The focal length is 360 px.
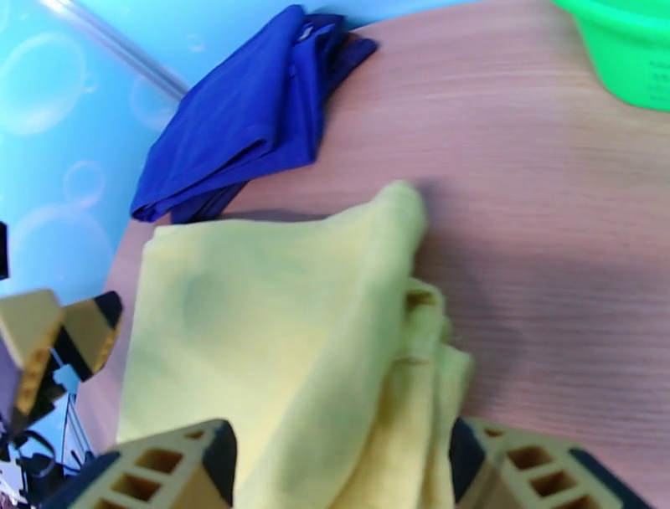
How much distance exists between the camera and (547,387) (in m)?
0.144

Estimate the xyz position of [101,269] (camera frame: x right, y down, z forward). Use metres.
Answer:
(-0.515, 0.016, 0.613)

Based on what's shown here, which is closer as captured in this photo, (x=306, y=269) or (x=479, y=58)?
(x=306, y=269)

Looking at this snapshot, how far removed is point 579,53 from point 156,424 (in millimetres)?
490

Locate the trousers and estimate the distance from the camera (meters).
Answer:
(285,336), 0.218 meters

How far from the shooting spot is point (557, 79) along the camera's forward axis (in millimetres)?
200

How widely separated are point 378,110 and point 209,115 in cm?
22.0

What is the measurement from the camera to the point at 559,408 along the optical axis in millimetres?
136

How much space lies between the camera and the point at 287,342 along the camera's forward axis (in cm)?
21.5

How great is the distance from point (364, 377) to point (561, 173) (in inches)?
6.51

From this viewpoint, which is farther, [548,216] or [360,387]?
[548,216]

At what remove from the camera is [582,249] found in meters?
0.158

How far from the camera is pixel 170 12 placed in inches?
17.77

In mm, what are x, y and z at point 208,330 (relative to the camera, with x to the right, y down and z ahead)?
(-105, 53, 256)

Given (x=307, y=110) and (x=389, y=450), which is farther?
(x=307, y=110)

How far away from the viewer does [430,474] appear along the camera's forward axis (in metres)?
0.136

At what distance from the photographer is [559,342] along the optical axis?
149 millimetres

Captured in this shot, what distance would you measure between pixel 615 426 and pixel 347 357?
0.141 meters
